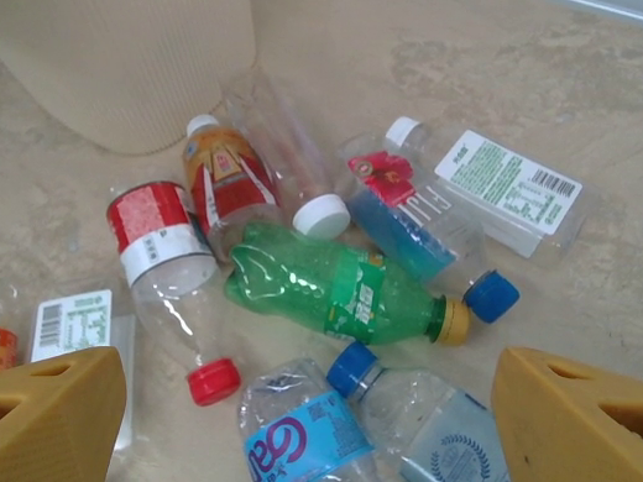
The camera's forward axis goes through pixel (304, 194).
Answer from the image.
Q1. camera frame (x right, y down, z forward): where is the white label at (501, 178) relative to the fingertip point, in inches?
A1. (5.7, -1.8, 10.4)

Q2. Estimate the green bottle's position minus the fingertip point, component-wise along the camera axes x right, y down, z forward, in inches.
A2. (0.9, 1.0, 8.3)

